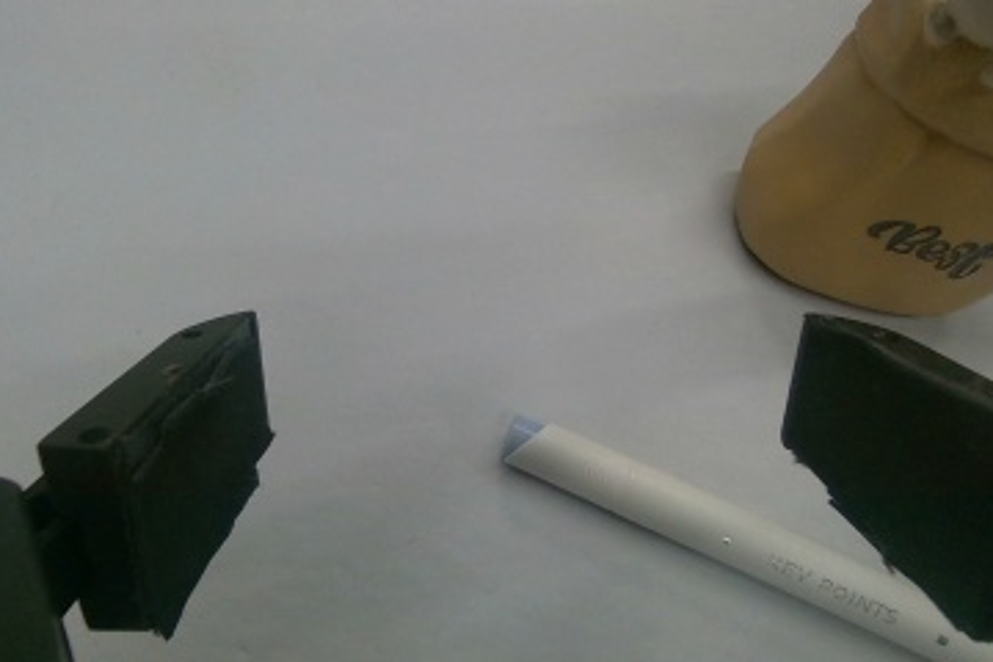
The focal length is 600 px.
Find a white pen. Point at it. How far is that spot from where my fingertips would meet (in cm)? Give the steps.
Where the fingertips would meet: at (516, 341), depth ≈ 11.2 cm
White pen: at (624, 486), depth ≈ 13.4 cm
Forward = object depth - fingertip depth = 13.4 - 11.2 = 2.2 cm
Right of the fingertips ≈ 2.6 cm
Down from the fingertips ≈ 3.3 cm
Distance = √(forward² + right² + down²) = √(2.2² + 2.6² + 3.3²) = 4.7 cm
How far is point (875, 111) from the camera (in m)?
0.151
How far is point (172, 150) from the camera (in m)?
0.183
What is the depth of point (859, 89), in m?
0.155
